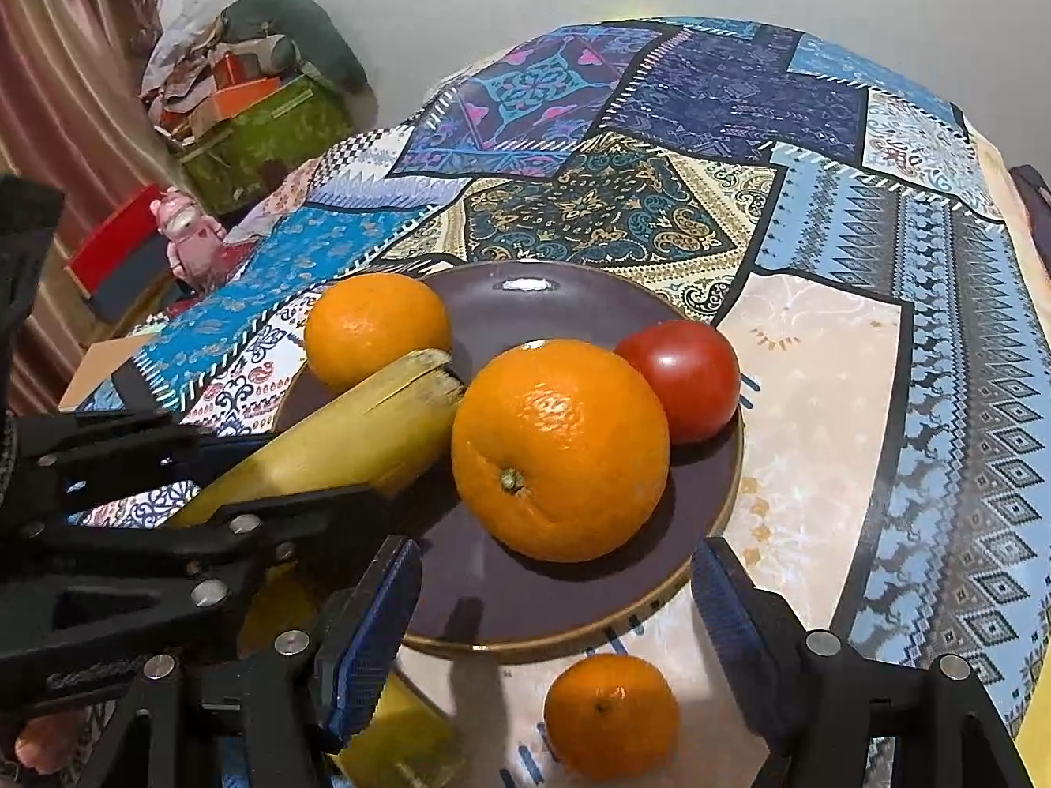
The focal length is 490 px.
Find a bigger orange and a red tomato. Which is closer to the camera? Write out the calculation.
Bigger orange: pixel (561, 451), depth ≈ 12.3 cm
Red tomato: pixel (679, 376), depth ≈ 15.7 cm
Comparison: 12.3 < 15.7
Closer to the camera: bigger orange
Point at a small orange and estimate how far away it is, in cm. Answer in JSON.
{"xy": [613, 715], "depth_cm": 10.7}
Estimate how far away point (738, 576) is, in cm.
9.3
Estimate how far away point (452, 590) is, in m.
0.15
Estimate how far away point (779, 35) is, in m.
0.37
